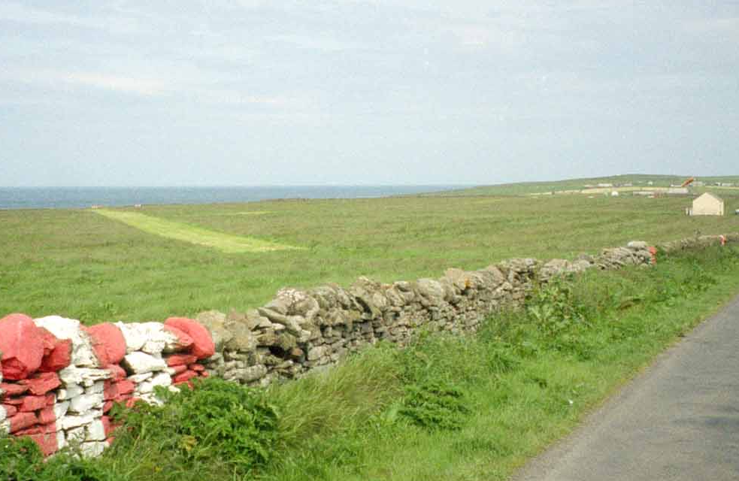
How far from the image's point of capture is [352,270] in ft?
95.0

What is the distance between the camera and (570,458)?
25.9ft

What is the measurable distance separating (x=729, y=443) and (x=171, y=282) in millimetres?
19185

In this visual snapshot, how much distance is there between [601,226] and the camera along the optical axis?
61.7 meters

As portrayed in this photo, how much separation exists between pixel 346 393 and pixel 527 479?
8.30ft

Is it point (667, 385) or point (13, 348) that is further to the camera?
point (667, 385)

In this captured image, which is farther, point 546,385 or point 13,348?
point 546,385

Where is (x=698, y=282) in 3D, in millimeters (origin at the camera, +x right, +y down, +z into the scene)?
(9754, 1252, 24078)

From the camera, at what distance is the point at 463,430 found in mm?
8663

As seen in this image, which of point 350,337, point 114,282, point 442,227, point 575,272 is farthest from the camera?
point 442,227

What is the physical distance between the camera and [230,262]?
32098 mm

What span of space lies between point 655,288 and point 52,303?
15.6 meters

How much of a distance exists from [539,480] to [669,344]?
8.43m

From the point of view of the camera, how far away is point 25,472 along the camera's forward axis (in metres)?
5.38

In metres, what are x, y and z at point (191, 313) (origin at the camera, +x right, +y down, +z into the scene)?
(-4.10, 1.69, 17.84)

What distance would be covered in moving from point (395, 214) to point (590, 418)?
6945cm

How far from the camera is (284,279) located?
1014 inches

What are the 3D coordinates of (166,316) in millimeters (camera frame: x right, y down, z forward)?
(-4622, 1738, 17616)

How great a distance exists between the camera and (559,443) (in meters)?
8.43

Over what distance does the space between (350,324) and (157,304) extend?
1011 centimetres

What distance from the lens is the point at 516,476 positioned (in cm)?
738

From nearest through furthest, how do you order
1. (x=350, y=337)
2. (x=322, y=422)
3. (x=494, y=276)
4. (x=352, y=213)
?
(x=322, y=422)
(x=350, y=337)
(x=494, y=276)
(x=352, y=213)

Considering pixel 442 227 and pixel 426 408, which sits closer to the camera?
pixel 426 408
